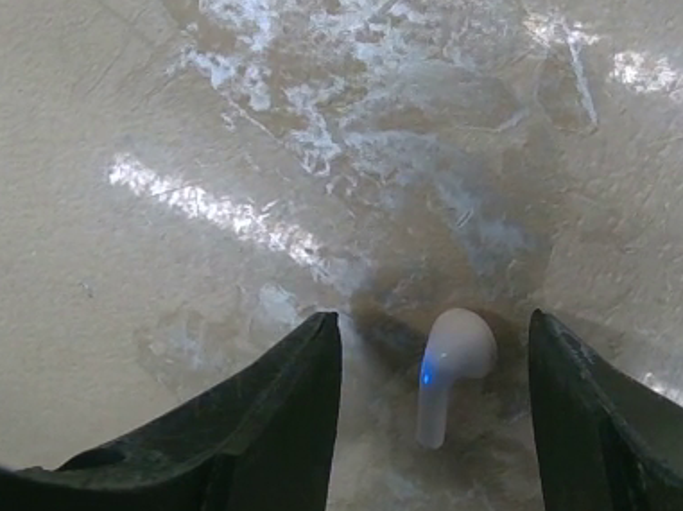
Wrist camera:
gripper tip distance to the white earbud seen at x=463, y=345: 0.8 centimetres.
